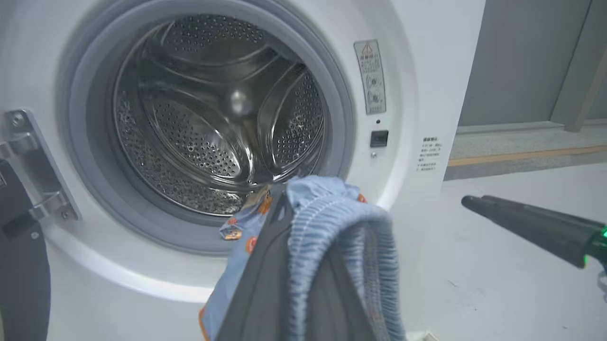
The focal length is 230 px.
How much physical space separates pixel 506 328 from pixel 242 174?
0.863m

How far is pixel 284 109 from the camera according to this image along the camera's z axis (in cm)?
66.0

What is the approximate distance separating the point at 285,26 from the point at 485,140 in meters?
1.642

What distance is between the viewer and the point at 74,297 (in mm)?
358

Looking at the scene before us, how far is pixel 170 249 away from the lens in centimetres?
36.6

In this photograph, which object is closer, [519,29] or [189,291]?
[189,291]

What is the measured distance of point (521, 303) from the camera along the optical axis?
636 mm

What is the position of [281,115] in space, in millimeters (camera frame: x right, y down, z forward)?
(-61, -194, 668)

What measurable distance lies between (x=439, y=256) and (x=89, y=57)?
1004 millimetres

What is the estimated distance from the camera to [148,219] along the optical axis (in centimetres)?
34.1

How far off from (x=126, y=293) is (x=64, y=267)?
95 millimetres

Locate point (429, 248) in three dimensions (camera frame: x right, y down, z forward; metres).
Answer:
(0.467, 0.245, 0.845)

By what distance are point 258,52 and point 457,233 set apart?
97.1 cm

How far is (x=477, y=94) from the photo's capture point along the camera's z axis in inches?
57.76

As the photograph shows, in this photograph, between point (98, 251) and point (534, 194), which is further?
point (534, 194)

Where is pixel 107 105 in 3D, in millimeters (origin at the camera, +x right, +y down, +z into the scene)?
(-266, -105, 305)

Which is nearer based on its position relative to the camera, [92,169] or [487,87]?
[92,169]

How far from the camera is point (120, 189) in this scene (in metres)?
0.325

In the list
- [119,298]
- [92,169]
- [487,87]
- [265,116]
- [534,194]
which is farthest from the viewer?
[487,87]

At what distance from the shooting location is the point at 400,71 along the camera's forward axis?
0.276 m

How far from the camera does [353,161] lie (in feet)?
1.096

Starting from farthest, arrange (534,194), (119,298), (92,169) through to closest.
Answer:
(534,194), (119,298), (92,169)

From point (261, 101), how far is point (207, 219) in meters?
0.391
